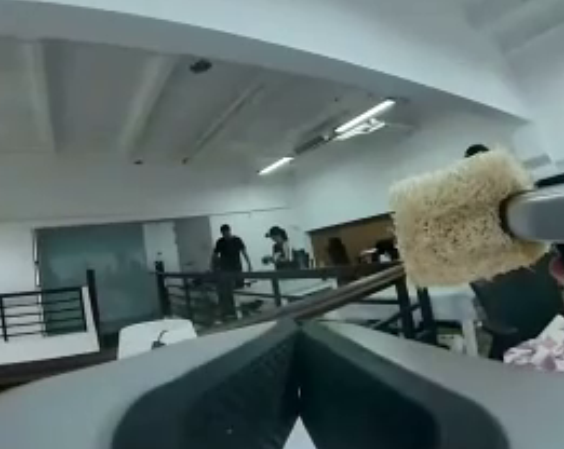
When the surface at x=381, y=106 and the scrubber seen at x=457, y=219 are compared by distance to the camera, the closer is the scrubber seen at x=457, y=219.
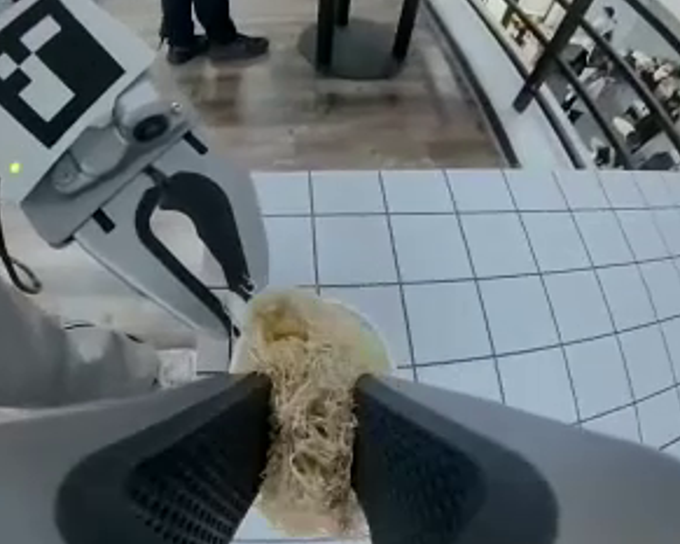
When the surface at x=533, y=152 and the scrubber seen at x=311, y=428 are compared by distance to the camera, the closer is the scrubber seen at x=311, y=428.
